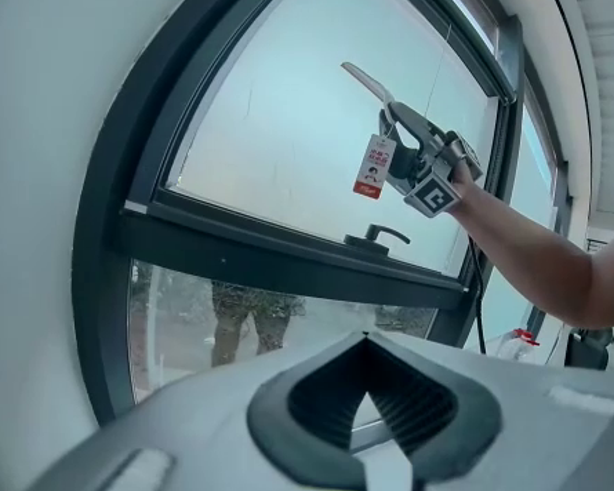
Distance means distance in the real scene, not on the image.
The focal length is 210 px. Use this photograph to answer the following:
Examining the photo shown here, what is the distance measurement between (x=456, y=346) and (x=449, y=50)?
1023mm

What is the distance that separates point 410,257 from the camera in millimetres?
510

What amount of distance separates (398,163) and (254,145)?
9.74 inches

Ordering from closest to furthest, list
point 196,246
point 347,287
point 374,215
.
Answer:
point 196,246, point 347,287, point 374,215

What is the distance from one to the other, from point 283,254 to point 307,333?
26.3cm

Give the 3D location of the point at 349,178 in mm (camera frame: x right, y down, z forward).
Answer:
(86, -140, 413)

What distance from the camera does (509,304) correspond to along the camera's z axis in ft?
3.160

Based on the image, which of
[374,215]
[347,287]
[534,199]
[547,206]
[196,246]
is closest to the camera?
[196,246]

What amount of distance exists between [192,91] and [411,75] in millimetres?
511

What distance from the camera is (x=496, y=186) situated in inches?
19.37

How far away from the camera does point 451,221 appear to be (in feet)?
1.808

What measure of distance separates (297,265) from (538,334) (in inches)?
131.82

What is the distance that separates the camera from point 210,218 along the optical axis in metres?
0.307

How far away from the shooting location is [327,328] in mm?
517

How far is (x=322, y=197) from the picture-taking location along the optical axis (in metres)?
0.405

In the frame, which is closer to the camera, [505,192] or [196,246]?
[196,246]

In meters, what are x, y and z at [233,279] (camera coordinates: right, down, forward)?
(-0.112, 0.051, 0.323)

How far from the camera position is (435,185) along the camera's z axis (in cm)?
22.7

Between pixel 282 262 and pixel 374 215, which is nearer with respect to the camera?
pixel 282 262

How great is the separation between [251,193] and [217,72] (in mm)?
203

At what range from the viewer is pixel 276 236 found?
1.106ft

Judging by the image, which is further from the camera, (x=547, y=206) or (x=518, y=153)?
(x=547, y=206)

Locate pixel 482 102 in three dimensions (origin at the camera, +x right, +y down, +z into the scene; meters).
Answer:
(0.628, -0.547, 0.492)
